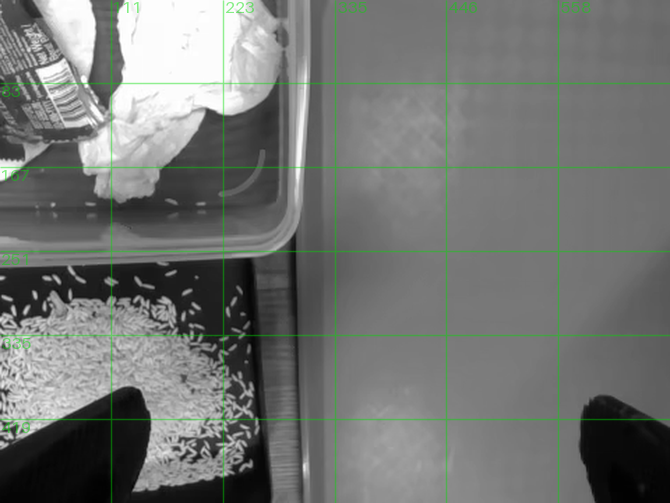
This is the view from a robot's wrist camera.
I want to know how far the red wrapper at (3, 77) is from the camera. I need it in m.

0.235 m or so.

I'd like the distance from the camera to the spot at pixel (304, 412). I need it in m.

I'd say 0.304 m.

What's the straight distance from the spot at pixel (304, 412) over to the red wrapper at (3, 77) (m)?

I get 0.250 m.

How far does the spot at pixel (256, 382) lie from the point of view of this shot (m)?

Roughly 0.302 m from the viewpoint.

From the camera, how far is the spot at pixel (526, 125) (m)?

About 0.284 m from the camera.

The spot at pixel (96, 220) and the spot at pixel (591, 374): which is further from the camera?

The spot at pixel (591, 374) is further.

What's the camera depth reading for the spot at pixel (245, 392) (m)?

The camera is 0.302 m from the spot at pixel (245, 392).

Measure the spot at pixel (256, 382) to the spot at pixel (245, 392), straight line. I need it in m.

They're about 0.010 m apart.

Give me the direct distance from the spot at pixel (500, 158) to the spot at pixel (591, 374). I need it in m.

I'd say 0.175 m.

